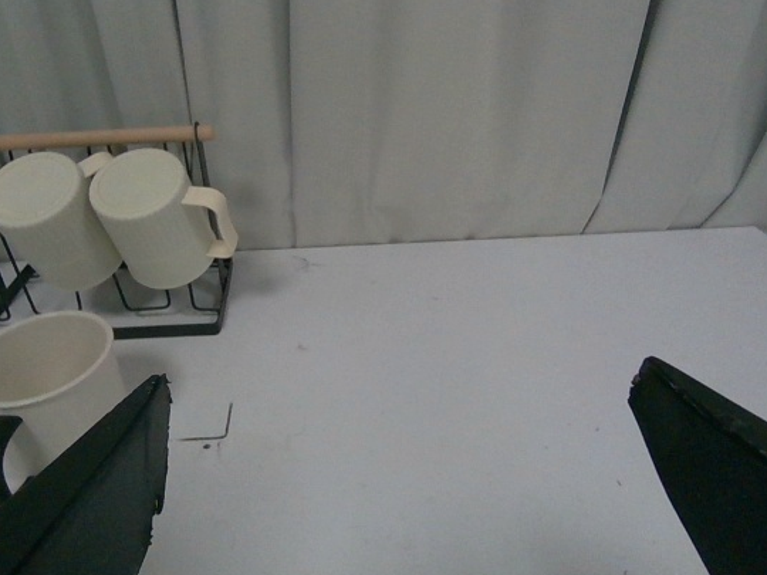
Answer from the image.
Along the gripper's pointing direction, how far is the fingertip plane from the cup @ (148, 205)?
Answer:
roughly 12.1 in
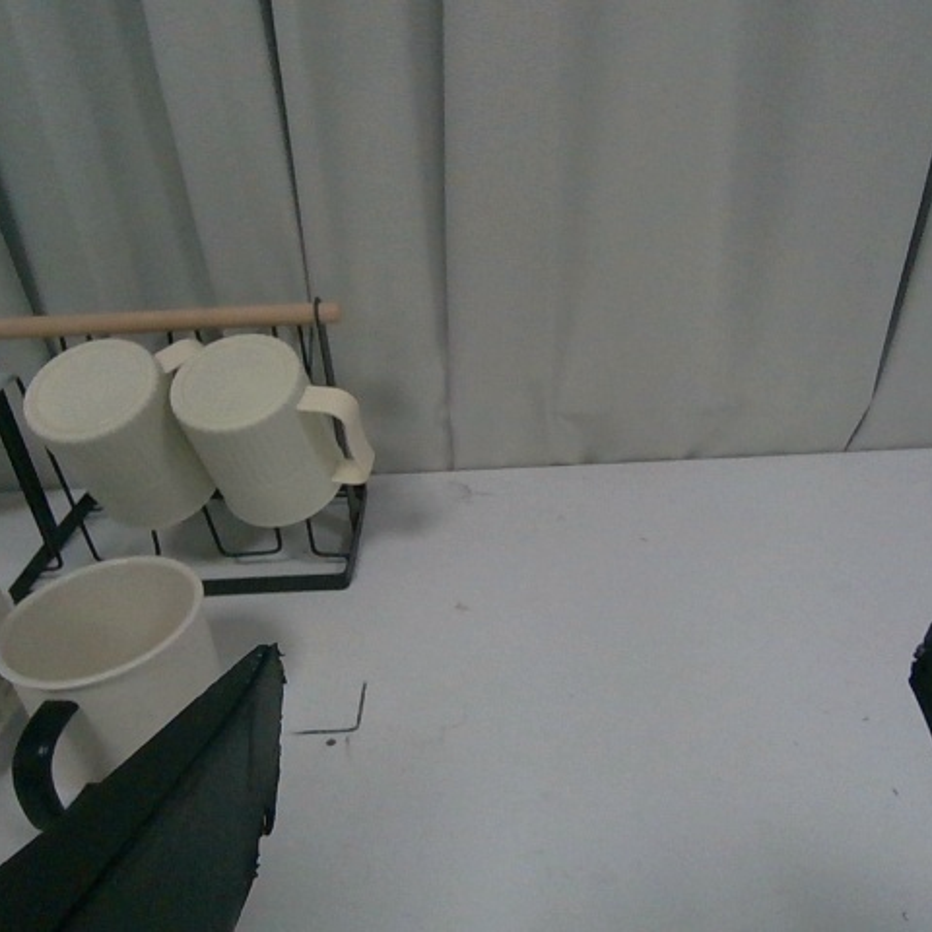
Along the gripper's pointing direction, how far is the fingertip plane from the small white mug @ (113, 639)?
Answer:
roughly 9.4 in
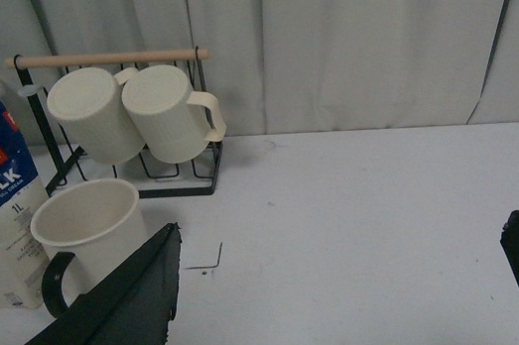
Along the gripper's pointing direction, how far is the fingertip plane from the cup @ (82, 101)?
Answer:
roughly 12.2 in
